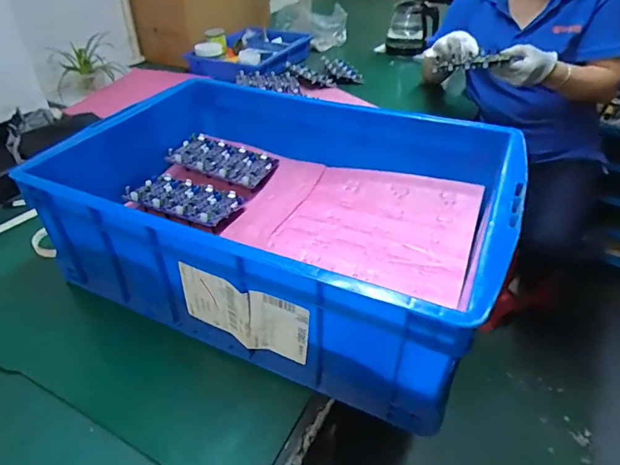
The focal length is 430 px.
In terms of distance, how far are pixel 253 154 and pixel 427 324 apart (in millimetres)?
541

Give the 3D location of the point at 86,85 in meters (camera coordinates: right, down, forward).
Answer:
(-0.718, -0.471, 1.339)

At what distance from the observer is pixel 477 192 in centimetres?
69.9

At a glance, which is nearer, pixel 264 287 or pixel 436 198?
pixel 264 287

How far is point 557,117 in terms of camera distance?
124.0 centimetres

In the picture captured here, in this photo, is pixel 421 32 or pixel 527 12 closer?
pixel 527 12

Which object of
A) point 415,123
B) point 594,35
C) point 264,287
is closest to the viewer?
point 264,287

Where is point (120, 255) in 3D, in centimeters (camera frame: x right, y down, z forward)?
(-25.7, 3.1, 57.0)

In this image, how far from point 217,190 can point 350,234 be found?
0.824ft

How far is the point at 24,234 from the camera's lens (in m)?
0.765

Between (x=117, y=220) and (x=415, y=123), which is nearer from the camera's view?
(x=117, y=220)

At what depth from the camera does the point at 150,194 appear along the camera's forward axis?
0.713 m

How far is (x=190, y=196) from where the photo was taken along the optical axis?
724 millimetres

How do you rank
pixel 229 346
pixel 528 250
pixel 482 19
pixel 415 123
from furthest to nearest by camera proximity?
pixel 528 250 > pixel 482 19 > pixel 415 123 > pixel 229 346

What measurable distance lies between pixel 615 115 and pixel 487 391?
98.0 centimetres

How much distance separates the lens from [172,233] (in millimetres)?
467

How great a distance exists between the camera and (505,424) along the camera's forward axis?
1174 mm

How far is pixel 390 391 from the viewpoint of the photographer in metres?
0.475

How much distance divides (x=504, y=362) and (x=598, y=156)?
2.150ft

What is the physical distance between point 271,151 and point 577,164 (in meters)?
0.889

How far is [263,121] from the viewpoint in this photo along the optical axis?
831 mm

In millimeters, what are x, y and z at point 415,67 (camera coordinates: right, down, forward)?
(386, -610, 1618)

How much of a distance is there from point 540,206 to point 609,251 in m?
0.490
